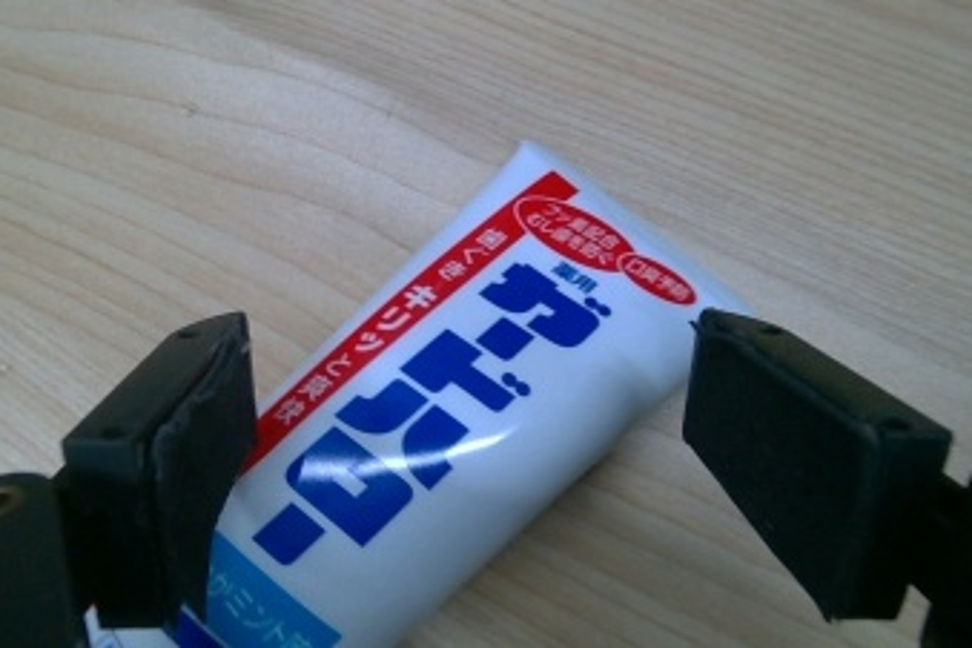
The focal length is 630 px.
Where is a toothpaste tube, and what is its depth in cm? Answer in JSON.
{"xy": [468, 394], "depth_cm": 10.6}
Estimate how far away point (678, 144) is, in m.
0.145
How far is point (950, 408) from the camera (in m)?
0.125
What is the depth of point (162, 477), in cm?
6.3
